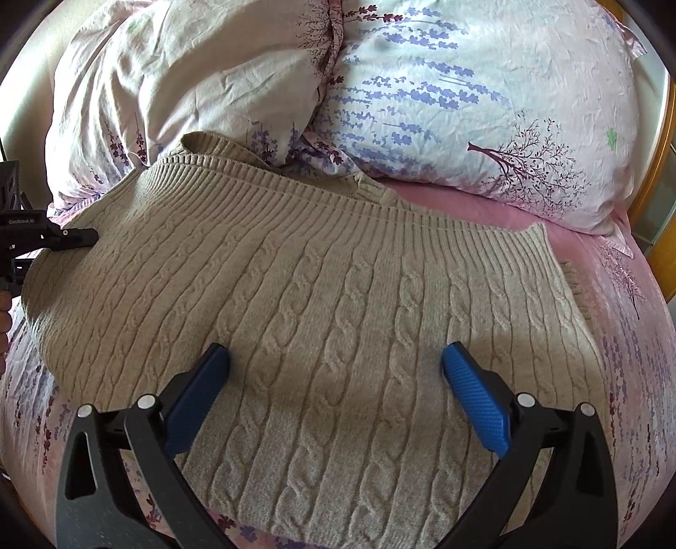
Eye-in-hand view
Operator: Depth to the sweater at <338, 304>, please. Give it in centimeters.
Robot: That's 12.7 cm.
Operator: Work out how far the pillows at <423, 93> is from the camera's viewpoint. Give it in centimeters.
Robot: The pillows at <423, 93> sits about 16.7 cm away.
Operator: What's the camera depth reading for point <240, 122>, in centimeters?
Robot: Somewhere near 18.2 cm.
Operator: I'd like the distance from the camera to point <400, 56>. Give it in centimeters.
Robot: Its depth is about 15.4 cm.
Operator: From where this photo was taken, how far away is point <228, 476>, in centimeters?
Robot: Estimated at 7.3 cm.
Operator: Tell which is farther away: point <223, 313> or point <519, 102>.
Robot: Point <519, 102> lies farther out.
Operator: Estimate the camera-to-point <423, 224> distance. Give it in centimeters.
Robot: The depth is 17.9 cm.
